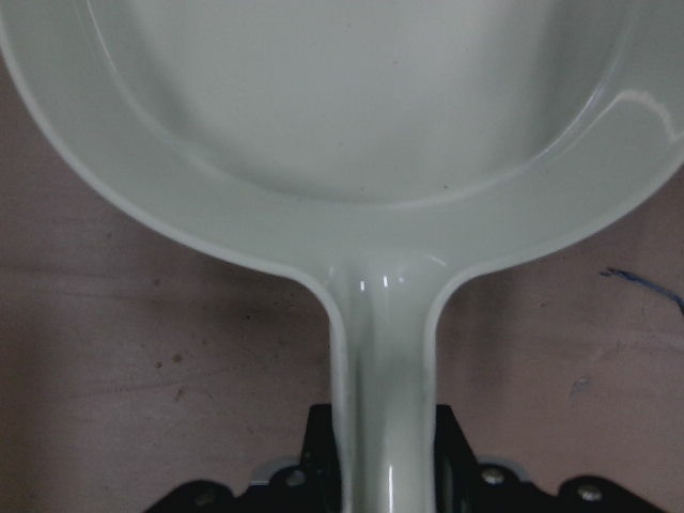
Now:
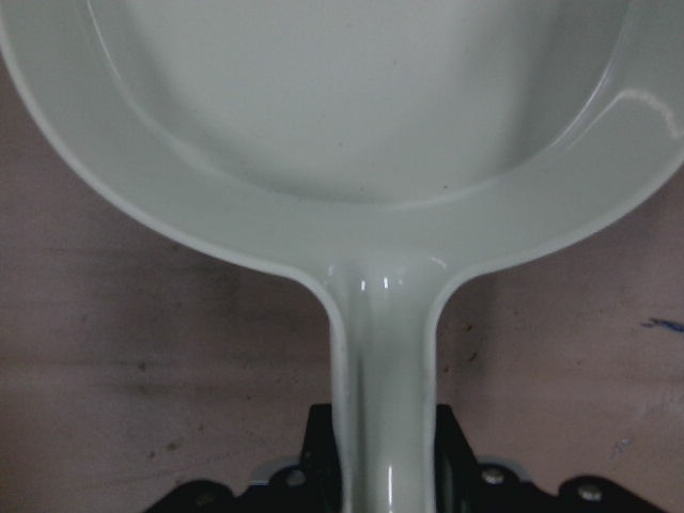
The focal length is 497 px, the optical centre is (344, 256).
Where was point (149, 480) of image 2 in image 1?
[154, 388]
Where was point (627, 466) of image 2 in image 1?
[584, 404]
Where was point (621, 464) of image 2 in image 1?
[579, 402]
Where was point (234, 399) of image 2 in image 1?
[235, 317]
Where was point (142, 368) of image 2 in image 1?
[156, 284]
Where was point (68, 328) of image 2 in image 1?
[94, 244]
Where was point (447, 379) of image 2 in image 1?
hidden
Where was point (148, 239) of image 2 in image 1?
hidden
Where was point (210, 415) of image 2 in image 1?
[213, 331]
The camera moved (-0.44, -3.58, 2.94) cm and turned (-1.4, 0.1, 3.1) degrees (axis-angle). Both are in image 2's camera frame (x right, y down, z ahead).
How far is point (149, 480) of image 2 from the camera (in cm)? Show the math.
Match in image 1: (154, 388)
Lens distortion: small
Without the rotation = (154, 388) rotated by (1.4, -0.1, -3.1) degrees = (161, 385)
Shift in y = 385 - 480 = -95 px
Pixels from centre = 385 - 256 = 129 px
Depth = (focal length * move down - pixels from centre * move ahead) / shift = (497 * (-3.58) - 129 * 2.94) / (-95) = (-1779.26 - 379.26) / (-95) = -2158.52 / (-95) = 22.7 cm
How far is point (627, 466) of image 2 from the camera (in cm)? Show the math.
Match in image 1: (584, 404)
Lens distortion: small
Without the rotation = (584, 404) rotated by (1.4, -0.1, -3.1) degrees = (589, 378)
Shift in y = 378 - 466 = -88 px
Pixels from centre = 378 - 256 = 122 px
Depth = (focal length * move down - pixels from centre * move ahead) / shift = (497 * (-3.58) - 122 * 2.94) / (-88) = (-1779.26 - 358.68) / (-88) = -2137.94 / (-88) = 24.3 cm
